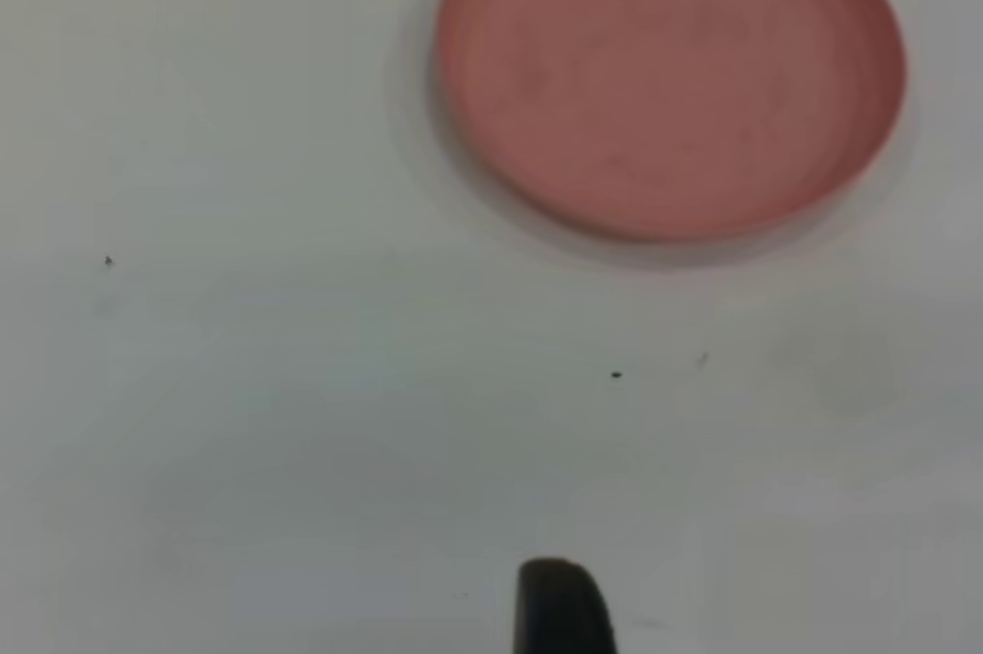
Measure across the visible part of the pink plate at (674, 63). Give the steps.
Actual span ≈ 19.9 cm
Opposite edges: (437, 63), (903, 63)
Span in pixels = 903 − 437 = 466 px
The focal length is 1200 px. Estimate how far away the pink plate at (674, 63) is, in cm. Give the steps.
Depth = focal length × actual span / span in pixels = 1200 × 19.9 / 466 = 51.2 cm
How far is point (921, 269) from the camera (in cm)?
48.9
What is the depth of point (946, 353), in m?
0.473
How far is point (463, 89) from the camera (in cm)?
52.8
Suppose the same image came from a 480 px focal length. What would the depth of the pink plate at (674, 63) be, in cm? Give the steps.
Depth = focal length × actual span / span in pixels = 480 × 19.9 / 466 = 20.5 cm
